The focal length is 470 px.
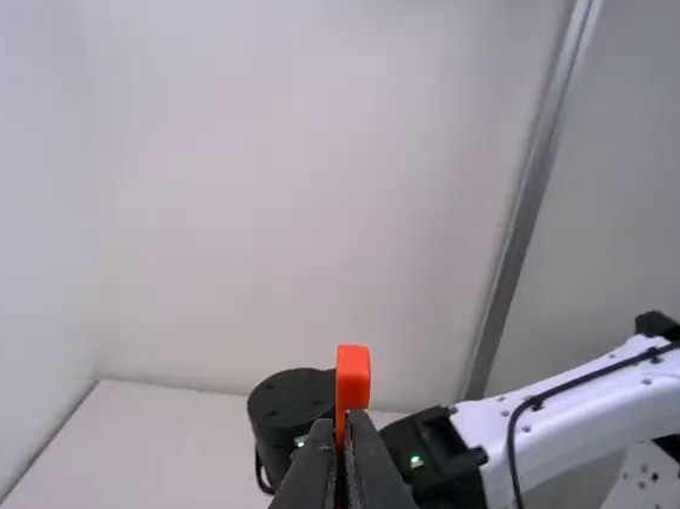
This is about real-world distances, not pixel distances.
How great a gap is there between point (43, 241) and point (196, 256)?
0.848ft

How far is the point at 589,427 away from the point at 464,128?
0.615m

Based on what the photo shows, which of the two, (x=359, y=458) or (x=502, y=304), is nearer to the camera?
(x=359, y=458)

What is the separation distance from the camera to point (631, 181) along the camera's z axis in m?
0.845

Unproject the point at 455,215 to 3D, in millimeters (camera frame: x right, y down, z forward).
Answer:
(217, -74, 884)

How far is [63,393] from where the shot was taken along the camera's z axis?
32.59 inches

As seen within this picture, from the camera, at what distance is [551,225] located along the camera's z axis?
2.857 ft

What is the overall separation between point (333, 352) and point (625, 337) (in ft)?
1.991

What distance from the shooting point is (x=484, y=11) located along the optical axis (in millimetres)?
774

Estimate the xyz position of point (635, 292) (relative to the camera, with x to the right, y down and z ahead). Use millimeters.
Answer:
(588, 76, 918)

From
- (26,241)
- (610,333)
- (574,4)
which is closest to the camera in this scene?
(26,241)

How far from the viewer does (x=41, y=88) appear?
670 mm

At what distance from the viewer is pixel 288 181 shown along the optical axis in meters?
0.857

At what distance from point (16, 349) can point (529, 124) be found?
90.9 cm

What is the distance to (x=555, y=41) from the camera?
79.1 cm

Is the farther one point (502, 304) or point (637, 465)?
point (502, 304)

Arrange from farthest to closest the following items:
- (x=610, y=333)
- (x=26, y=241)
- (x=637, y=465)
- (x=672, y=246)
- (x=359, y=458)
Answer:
(x=610, y=333), (x=672, y=246), (x=26, y=241), (x=637, y=465), (x=359, y=458)

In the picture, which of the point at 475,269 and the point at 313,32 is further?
the point at 475,269

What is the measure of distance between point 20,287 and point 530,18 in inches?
35.56

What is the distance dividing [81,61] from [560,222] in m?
0.881

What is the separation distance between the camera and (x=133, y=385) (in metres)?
0.959

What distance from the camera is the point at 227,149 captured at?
83.6cm

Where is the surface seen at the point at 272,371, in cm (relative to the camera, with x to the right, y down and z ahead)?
(-14.3, 24.8, 97.8)
